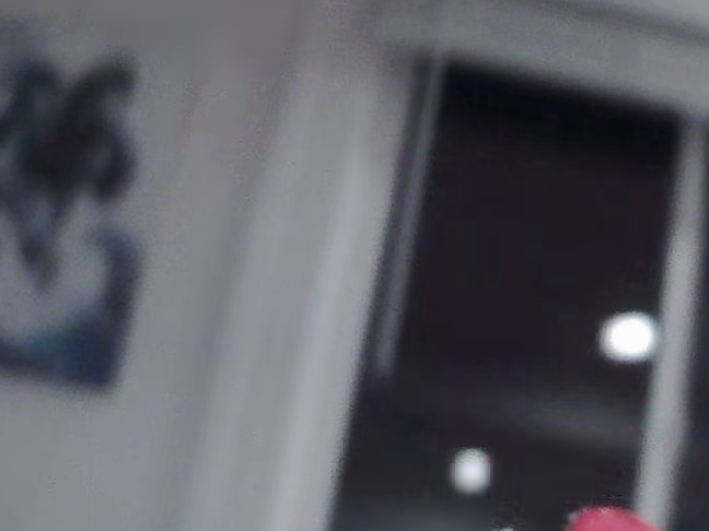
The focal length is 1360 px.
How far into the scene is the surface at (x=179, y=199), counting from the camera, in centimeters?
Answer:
Approx. 173.4 cm.
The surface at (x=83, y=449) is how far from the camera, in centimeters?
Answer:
Approx. 163.4 cm.
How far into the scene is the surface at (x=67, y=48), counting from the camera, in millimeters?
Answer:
Approx. 1793 mm.
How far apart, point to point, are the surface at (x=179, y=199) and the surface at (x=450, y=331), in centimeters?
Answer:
Approx. 38.8 cm.
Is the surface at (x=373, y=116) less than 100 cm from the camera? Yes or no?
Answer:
No.
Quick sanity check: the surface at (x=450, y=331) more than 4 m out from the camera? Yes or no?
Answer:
No.
